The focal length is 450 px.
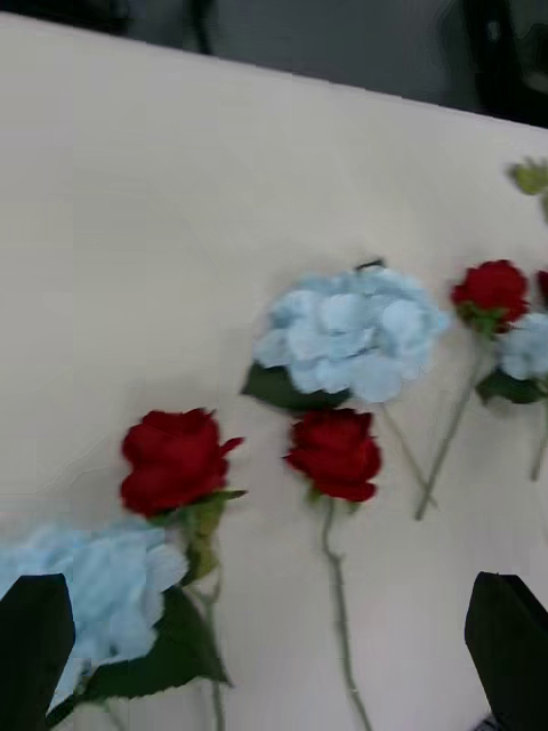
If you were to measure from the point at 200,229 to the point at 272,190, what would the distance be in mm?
91

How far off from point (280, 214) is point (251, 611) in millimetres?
359

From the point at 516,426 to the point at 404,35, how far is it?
186.9cm

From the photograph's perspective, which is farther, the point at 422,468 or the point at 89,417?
the point at 422,468

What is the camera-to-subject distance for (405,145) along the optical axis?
0.537m

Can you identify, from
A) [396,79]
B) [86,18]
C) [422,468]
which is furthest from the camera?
[396,79]

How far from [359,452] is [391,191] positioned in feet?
1.033

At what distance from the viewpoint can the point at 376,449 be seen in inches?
15.71

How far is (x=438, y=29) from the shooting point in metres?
1.905

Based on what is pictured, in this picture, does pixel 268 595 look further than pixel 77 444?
Yes

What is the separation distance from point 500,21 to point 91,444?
2433 millimetres

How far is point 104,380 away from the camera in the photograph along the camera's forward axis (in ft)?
1.104

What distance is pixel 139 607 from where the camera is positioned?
269 mm

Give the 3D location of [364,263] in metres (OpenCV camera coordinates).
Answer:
(0.100, -0.110, 0.481)

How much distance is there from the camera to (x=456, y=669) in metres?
0.480

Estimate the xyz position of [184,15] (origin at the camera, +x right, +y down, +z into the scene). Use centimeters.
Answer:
(-24.7, -99.5, 125.4)

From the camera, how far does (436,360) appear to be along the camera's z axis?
0.520 m

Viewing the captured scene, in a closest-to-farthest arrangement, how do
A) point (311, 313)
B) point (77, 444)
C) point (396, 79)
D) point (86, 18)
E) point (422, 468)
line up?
point (77, 444) → point (311, 313) → point (422, 468) → point (86, 18) → point (396, 79)

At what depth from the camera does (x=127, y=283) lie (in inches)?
13.91

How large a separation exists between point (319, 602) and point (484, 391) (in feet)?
1.051

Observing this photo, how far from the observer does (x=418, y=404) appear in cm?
49.6

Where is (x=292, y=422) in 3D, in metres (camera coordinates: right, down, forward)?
(0.019, 0.052, 0.413)

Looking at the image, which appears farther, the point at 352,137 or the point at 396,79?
the point at 396,79
